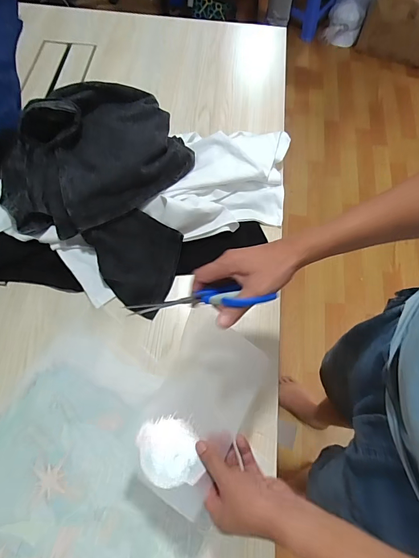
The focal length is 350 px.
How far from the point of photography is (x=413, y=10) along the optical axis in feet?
4.95

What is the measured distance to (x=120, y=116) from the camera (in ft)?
2.20

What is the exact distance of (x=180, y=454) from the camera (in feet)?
1.65

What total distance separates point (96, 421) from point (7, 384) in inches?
6.55

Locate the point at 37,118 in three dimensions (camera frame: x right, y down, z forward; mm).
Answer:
(-330, -314, 664)

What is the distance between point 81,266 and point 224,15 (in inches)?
73.47

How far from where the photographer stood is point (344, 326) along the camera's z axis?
1.46m

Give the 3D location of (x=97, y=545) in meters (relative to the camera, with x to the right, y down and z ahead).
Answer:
(-0.159, 0.377, 0.571)

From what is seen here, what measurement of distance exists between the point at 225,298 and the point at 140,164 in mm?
375

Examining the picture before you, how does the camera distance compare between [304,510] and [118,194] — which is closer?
[304,510]

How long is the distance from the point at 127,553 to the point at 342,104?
191.0cm

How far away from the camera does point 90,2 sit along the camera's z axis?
2.06 metres

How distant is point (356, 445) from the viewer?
54.0 centimetres

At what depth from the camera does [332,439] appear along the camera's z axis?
1.18m

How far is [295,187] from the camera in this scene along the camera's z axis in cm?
156.0

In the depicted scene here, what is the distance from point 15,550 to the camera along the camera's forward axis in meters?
0.57

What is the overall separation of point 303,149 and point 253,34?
75.4 cm

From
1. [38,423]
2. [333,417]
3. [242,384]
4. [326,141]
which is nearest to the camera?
[242,384]

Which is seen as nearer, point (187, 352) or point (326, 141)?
point (187, 352)

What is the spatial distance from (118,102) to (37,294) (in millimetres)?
414

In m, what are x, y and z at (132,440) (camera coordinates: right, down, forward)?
(-0.121, 0.252, 0.611)

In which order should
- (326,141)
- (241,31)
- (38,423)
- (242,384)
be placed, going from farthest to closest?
1. (326,141)
2. (241,31)
3. (38,423)
4. (242,384)

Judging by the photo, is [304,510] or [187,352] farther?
[187,352]
